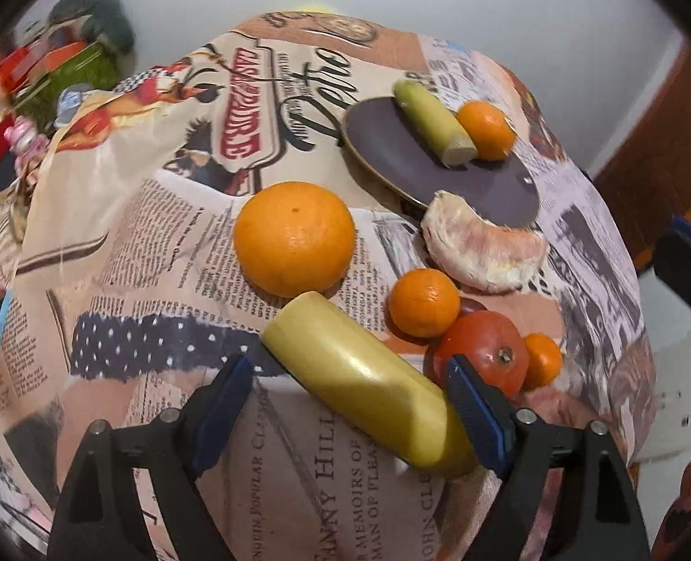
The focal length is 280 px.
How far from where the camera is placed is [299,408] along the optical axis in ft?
0.384

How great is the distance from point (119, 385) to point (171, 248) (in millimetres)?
83

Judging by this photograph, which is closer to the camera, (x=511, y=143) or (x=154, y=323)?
(x=154, y=323)

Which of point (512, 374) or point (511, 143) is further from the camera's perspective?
point (511, 143)

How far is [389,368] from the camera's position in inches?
4.28

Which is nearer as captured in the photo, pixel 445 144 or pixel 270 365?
pixel 270 365

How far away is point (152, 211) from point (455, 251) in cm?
19.0

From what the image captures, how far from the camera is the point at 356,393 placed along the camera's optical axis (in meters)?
0.103

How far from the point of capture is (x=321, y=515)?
0.090m

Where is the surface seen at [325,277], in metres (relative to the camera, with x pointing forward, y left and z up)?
(0.134, 0.010, 0.001)

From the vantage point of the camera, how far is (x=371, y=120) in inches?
9.02

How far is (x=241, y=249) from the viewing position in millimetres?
128

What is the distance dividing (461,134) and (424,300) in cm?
16.8

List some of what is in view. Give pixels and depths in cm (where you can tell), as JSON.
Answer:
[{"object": "dark plate", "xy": [499, 188], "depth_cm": 23.1}, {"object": "pomelo segment", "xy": [481, 248], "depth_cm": 16.1}, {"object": "wooden door", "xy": [647, 169]}, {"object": "orange", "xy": [486, 130], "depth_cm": 21.2}, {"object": "tomato", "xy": [483, 353], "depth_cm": 10.8}]

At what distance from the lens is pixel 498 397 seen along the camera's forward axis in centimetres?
7.8

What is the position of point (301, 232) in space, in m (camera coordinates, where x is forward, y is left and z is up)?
(0.125, 0.020, 0.021)

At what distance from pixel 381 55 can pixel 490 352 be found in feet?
1.581

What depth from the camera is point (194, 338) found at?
0.389ft
